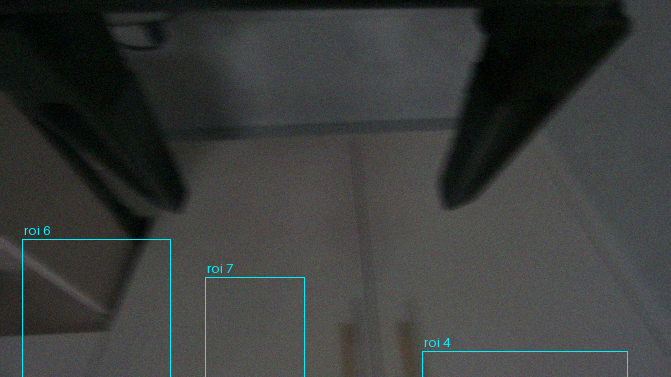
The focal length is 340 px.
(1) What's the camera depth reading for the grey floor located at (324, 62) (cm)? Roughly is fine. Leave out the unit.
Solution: 78
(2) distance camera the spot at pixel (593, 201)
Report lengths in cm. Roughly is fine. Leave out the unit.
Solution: 62
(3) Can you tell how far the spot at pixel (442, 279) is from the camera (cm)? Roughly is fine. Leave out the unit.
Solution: 55
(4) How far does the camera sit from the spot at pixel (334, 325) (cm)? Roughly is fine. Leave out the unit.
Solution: 51
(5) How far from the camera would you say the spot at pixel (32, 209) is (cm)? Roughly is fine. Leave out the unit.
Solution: 43
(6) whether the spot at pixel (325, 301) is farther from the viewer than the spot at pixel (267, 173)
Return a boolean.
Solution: false
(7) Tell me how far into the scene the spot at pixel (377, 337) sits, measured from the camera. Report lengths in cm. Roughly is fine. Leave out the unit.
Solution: 50
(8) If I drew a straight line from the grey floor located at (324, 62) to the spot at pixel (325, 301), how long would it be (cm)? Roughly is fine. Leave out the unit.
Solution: 52
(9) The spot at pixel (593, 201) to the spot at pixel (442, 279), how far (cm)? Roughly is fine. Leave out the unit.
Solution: 34
